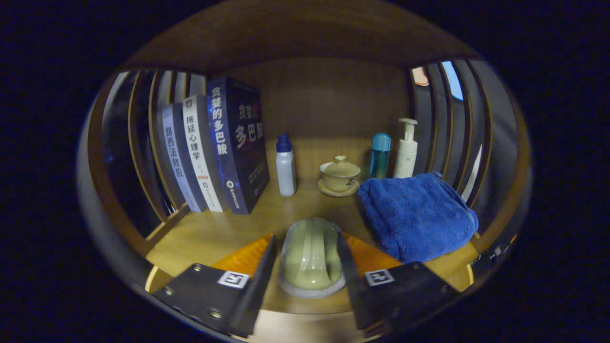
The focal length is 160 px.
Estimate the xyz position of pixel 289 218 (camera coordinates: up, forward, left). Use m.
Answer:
(-0.079, 0.253, 0.032)

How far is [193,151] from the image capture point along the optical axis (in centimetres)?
20.7

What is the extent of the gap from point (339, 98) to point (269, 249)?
14.05 inches

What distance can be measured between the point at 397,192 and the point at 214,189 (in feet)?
1.000

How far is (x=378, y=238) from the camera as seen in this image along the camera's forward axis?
178 millimetres

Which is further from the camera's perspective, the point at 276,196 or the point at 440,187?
the point at 276,196

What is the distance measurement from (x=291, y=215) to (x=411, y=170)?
0.895ft

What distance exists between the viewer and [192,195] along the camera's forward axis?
0.778ft

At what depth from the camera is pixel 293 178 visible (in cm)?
31.7

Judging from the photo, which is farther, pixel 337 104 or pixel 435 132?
pixel 337 104

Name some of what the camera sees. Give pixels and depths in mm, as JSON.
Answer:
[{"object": "white pump bottle", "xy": [406, 150], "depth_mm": 278}, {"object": "wooden countertop", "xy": [214, 229], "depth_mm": 217}, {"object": "blue cap", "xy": [283, 146], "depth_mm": 287}, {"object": "teal bottle", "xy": [380, 157], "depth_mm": 280}, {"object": "folded blue towel", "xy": [414, 214], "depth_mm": 161}, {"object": "saucer", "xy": [336, 194], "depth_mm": 301}]

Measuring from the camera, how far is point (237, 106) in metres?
0.207

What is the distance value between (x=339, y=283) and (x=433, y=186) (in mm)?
234

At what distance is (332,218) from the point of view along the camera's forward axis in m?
0.249

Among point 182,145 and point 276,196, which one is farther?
point 276,196

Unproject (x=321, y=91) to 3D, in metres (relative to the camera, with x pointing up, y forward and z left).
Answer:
(0.226, 0.305, -0.030)

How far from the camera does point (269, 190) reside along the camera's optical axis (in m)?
0.353

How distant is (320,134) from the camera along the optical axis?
354 millimetres
